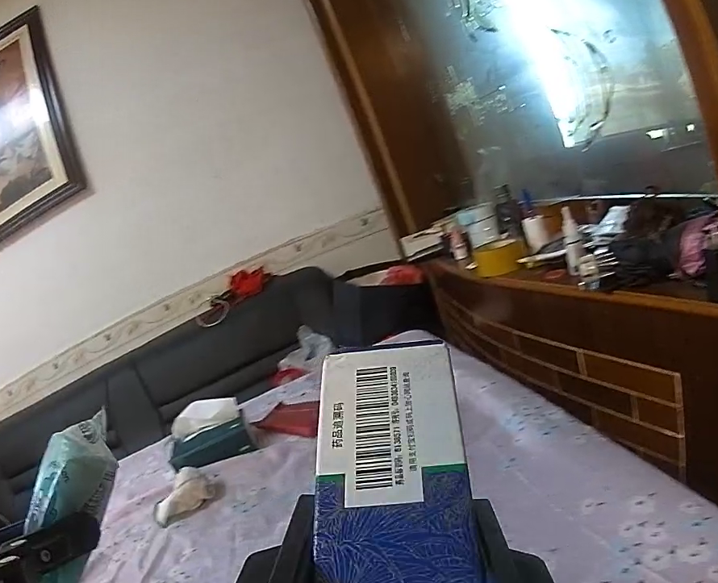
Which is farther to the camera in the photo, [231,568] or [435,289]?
[435,289]

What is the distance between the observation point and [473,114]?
1.180 m

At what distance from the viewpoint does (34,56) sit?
5.650 ft

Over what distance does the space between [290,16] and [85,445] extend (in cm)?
216.7

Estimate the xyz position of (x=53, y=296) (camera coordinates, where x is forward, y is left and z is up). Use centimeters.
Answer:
(186.1, 132.3, 3.7)

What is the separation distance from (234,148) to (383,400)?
6.620 feet

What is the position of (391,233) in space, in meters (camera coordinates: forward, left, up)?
(2.098, -0.136, 0.249)

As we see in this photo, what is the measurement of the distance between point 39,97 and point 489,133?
1.894 m

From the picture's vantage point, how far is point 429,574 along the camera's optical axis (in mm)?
84

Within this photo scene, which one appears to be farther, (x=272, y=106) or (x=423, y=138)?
(x=272, y=106)

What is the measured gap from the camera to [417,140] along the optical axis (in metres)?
1.555

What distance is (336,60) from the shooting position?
1.686m

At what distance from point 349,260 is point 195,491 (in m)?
1.514

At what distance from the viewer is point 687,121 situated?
0.559 m

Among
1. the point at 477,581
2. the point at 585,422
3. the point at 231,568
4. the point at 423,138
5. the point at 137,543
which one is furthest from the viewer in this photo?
the point at 423,138

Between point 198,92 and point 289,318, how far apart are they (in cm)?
104.8

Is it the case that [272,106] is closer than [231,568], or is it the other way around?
[231,568]

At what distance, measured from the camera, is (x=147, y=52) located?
1.843 meters

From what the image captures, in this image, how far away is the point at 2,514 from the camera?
1.550 meters

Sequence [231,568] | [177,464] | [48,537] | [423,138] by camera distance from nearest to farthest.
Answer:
[48,537], [231,568], [177,464], [423,138]

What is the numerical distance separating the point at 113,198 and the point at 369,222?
1.094 meters

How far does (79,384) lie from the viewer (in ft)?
5.848

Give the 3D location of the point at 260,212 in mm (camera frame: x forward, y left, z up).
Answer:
(2016, 404, 335)
